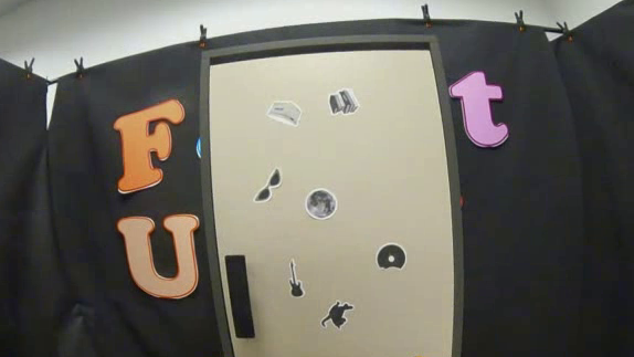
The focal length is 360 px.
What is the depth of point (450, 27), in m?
1.068
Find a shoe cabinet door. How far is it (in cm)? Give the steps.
Position in the image: (336, 245)
Edge pixels: (209, 254), (462, 232)
Span in the image = √((462 - 209)² + (254 - 232)²) = 254 px
True span ≈ 38.1 cm
Distance from the camera = focal length · true span / span in the image = 360 · 38.1 / 254 = 54.0 cm
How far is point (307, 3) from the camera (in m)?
1.163
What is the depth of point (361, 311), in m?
0.521
